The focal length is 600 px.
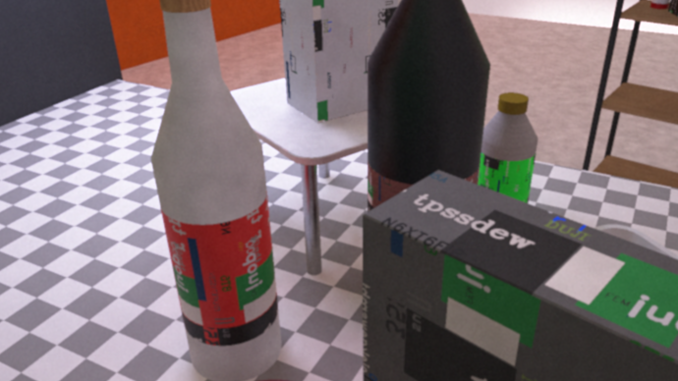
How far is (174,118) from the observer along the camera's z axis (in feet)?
1.26

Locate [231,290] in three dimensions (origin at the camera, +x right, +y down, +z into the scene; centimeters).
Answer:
(-7.7, 7.2, 43.2)

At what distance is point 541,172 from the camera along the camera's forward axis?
0.77m

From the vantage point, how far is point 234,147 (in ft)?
1.28

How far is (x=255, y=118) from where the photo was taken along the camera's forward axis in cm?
60.1

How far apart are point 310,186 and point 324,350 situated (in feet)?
0.48

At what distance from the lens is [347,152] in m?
0.54

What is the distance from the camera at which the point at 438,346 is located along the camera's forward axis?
276mm

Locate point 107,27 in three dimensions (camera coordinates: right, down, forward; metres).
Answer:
(-0.412, -0.291, 1.077)

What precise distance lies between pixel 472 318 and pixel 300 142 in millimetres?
324

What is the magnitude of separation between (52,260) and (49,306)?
3.08 inches

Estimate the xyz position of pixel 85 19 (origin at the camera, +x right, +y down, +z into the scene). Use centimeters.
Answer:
(-43.2, -29.3, 103.4)

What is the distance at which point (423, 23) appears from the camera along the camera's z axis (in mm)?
393

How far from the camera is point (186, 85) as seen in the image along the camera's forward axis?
0.38 meters

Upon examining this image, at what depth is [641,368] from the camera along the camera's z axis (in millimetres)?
205
